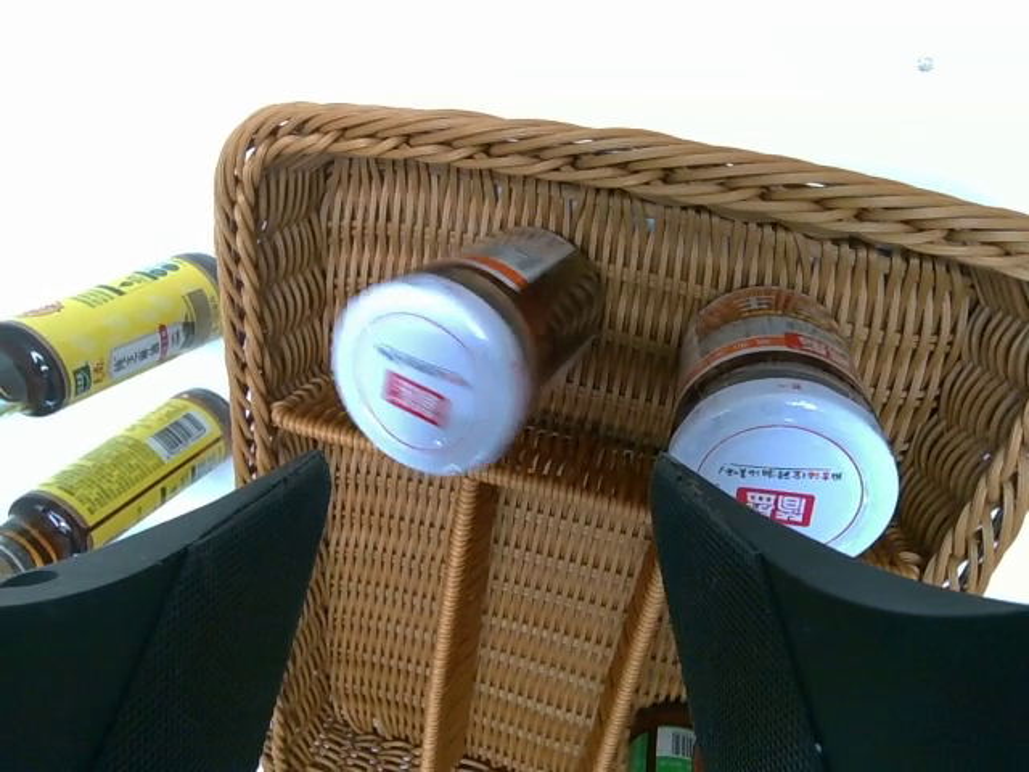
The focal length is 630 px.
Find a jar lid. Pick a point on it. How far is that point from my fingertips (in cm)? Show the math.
Where the fingertips would meet: at (488, 465), depth ≈ 14.9 cm
Jar lid: at (430, 365), depth ≈ 18.0 cm
Forward = object depth − fingertip depth = 18.0 − 14.9 = 3.1 cm
Right of the fingertips ≈ -1.8 cm
Down from the fingertips ≈ -2.5 cm
Distance = √(forward² + right² + down²) = √(3.1² + (-1.8)² + (-2.5)²) = 4.4 cm
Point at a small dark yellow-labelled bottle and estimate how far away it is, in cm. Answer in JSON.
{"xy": [102, 494], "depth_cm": 27.1}
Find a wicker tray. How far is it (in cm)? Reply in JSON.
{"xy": [484, 623], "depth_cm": 35.6}
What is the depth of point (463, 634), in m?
0.32
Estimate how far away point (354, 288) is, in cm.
28.8
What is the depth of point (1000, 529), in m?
0.21
